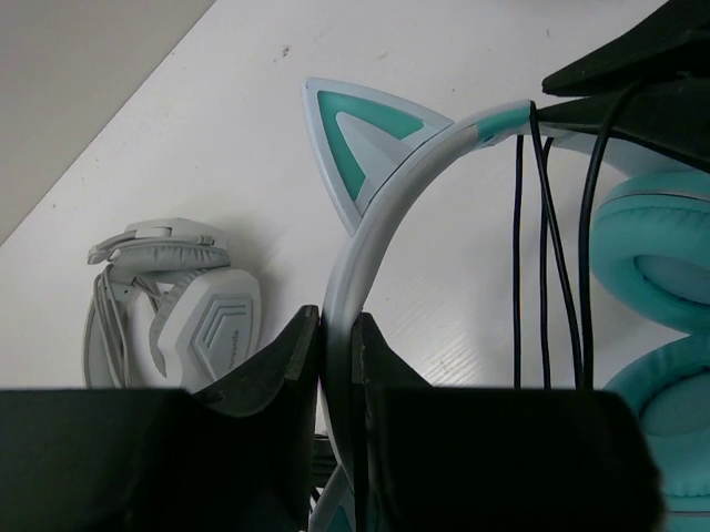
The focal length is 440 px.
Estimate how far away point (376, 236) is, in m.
0.134
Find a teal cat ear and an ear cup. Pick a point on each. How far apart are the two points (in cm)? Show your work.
Teal cat ear: pixel (363, 130), depth: about 14.0 cm
Ear cup: pixel (649, 238), depth: about 15.8 cm
Offset in the image plane: about 11.1 cm
Depth offset = 15.8 - 14.0 = 1.8 cm
Total distance = sqrt(offset in the image plane^2 + depth offset^2) = sqrt(11.1^2 + 1.8^2) = 11.2 cm
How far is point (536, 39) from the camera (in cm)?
37.5
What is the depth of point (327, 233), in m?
0.418
